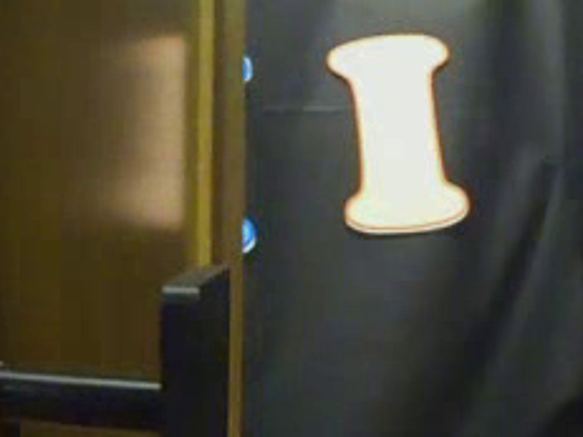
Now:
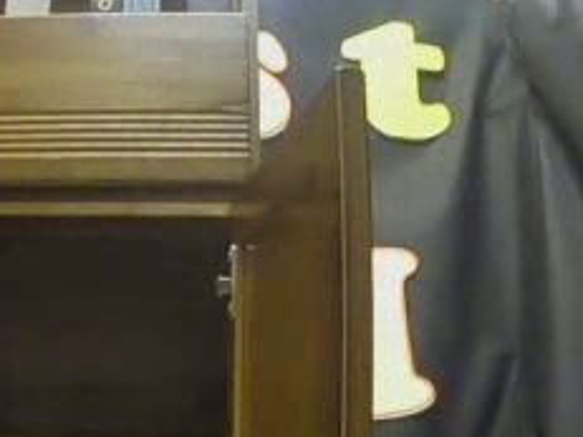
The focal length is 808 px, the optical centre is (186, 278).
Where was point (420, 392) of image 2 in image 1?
[451, 203]
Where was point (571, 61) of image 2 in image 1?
out of view
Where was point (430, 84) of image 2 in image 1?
out of view
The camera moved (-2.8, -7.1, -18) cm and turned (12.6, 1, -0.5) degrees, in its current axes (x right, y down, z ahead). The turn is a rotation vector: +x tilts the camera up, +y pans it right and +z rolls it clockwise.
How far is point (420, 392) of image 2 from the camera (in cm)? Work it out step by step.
Match in image 1: (451, 203)
Lens distortion: too large to triangulate
Depth by eye ≈ 133.6 cm
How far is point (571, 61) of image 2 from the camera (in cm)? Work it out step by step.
Match in image 1: out of view, so can't triangulate
Depth by eye ≈ 122.6 cm
